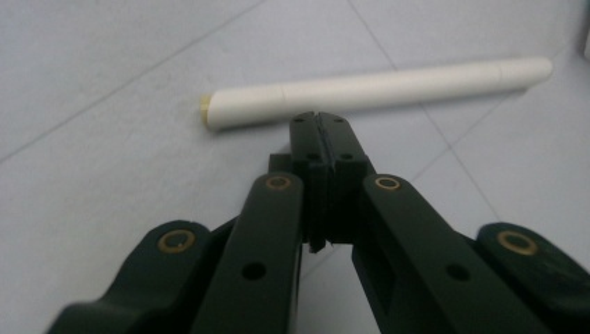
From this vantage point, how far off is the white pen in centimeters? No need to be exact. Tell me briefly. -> About 12 centimetres from the camera.
